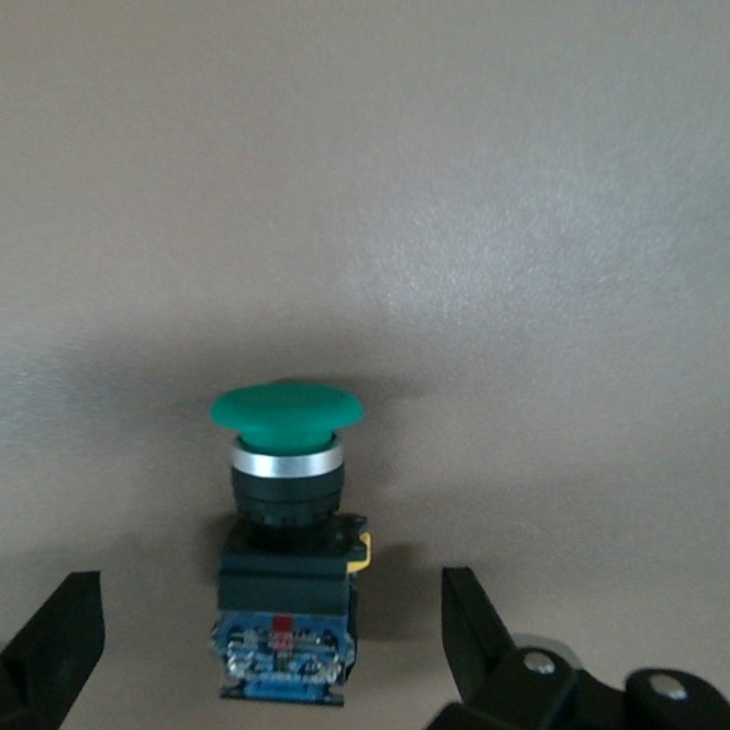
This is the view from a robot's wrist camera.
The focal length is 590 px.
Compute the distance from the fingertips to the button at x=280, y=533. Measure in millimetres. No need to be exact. Around 26 mm, I'd say.
